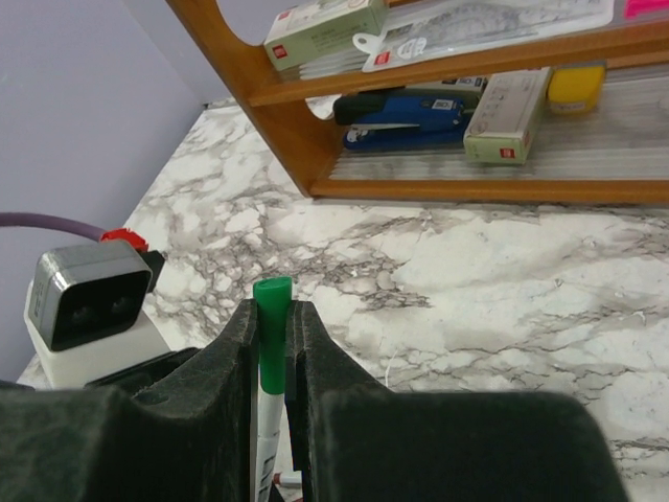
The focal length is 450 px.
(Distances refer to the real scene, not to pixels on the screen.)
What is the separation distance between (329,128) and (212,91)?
40.0 centimetres

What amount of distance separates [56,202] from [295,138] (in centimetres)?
42.5

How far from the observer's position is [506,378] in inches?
13.78

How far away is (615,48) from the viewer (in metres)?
0.283

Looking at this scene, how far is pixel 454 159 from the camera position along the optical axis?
488 mm

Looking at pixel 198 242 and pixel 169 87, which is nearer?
pixel 198 242

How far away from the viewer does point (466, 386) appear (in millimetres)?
358

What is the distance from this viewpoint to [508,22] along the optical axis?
0.338 m

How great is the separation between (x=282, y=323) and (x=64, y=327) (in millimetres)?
107

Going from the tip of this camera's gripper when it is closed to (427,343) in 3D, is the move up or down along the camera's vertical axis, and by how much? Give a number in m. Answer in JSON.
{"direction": "down", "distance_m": 0.059}

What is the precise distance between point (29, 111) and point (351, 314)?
0.571m

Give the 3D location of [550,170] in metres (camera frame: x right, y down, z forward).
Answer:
(0.197, -0.073, 0.432)

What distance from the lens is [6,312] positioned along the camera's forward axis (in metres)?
0.625

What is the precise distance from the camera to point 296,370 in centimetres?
8.9

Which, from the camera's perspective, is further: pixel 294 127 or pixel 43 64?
pixel 43 64

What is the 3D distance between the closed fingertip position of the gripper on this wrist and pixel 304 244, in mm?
378

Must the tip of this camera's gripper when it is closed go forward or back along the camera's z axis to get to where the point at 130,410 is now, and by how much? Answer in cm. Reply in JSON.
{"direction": "back", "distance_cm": 11.6}

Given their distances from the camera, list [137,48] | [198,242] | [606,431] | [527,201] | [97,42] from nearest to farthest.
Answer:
[606,431] → [527,201] → [198,242] → [97,42] → [137,48]

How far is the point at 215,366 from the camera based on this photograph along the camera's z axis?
0.087 metres

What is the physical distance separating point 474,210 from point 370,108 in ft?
0.543

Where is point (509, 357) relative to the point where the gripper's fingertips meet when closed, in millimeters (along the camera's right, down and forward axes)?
(152, 62, 210)

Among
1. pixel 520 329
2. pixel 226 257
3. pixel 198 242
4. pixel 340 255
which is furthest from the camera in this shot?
pixel 198 242

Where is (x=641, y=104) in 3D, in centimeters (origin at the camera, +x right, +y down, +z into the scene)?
(28.4, -13.6, 44.1)

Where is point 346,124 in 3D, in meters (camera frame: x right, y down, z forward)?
(0.013, -0.149, 0.541)

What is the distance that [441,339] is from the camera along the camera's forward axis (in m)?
0.390

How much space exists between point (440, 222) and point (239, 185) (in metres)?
0.314

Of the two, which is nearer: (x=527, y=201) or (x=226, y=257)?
(x=527, y=201)
